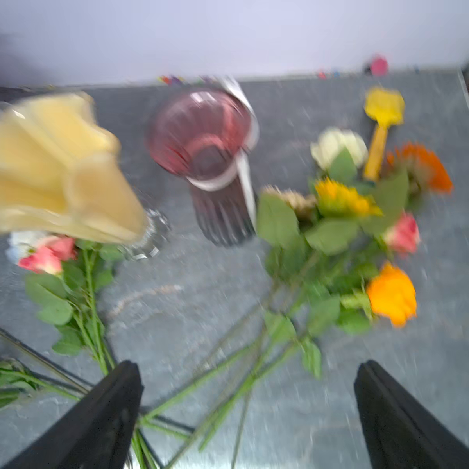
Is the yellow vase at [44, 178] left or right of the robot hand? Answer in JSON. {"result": "left"}
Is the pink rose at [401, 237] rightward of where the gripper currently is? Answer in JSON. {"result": true}
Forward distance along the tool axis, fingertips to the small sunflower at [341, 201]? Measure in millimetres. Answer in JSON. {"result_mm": 271}
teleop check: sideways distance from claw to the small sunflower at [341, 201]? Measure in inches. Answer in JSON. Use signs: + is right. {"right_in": 5.0}
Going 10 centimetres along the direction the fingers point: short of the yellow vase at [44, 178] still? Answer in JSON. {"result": true}
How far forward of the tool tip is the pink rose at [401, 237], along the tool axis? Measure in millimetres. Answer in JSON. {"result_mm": 255}
